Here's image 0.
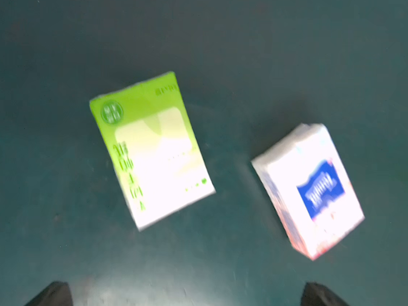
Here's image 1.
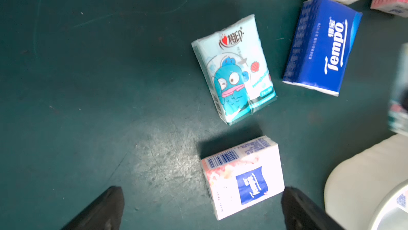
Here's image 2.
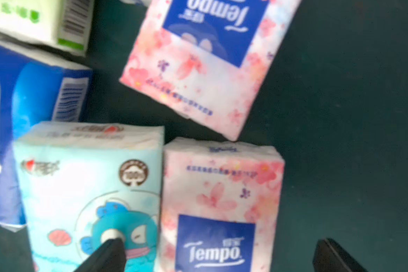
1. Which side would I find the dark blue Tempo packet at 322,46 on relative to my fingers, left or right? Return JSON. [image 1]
{"answer": "right"}
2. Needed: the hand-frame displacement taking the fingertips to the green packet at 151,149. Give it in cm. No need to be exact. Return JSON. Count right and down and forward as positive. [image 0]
{"right_cm": -2, "down_cm": -3, "forward_cm": 7}
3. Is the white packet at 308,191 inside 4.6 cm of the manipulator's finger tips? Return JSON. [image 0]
{"answer": false}
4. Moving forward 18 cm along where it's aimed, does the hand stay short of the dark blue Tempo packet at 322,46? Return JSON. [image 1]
{"answer": false}
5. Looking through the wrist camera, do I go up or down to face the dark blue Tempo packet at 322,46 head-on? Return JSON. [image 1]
{"answer": "up"}
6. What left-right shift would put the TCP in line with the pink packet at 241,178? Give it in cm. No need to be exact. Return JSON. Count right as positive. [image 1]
{"right_cm": 3}
